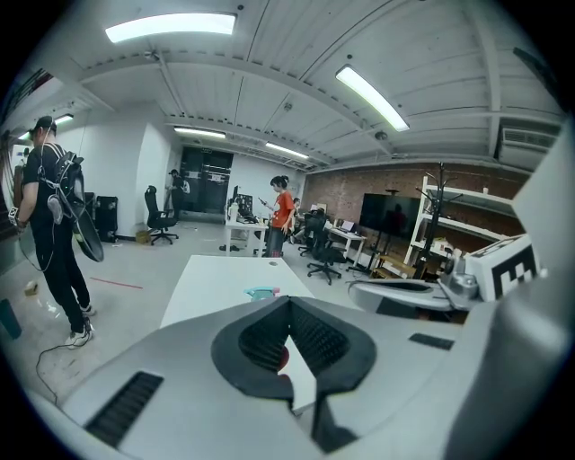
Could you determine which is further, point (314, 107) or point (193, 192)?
point (193, 192)

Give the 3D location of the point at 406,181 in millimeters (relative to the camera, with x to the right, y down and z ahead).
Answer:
(2649, -1075, 2316)

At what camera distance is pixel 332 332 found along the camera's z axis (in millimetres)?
63

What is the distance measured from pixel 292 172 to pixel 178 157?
448.3 centimetres

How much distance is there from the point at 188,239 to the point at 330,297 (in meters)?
3.409

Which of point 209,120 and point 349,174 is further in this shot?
point 349,174

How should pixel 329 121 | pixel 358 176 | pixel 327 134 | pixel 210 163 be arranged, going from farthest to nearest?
pixel 210 163
pixel 358 176
pixel 327 134
pixel 329 121

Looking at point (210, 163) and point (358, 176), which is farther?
point (210, 163)

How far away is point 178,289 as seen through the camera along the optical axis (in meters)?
0.485

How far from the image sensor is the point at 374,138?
208.6 centimetres

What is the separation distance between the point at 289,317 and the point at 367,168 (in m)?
4.266

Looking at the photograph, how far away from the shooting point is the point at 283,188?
7.010 ft

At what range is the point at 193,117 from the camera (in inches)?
97.47

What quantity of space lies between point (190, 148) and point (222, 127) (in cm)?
224.1

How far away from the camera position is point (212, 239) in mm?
3329

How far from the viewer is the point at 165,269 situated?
1.688m

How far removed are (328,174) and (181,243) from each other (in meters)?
4.993

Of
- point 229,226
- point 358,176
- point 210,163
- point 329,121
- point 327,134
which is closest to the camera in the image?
point 229,226

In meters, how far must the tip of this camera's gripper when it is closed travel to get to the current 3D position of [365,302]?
0.077

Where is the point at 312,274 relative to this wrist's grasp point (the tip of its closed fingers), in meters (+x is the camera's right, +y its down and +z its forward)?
(0.521, 0.869, 2.567)

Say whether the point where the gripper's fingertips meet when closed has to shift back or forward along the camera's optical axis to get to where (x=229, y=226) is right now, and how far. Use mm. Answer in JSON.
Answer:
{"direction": "forward", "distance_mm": 1772}

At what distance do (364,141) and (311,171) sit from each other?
281.6cm

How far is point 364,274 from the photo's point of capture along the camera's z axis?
2944 mm

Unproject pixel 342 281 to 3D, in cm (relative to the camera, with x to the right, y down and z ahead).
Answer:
(114.3, 105.9, 253.7)

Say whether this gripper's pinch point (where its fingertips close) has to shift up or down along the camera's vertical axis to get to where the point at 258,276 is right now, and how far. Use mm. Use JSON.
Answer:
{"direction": "down", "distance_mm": 225}

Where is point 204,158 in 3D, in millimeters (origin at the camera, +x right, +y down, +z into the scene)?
(-3106, -2700, 4336)

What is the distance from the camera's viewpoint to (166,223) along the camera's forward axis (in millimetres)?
2415
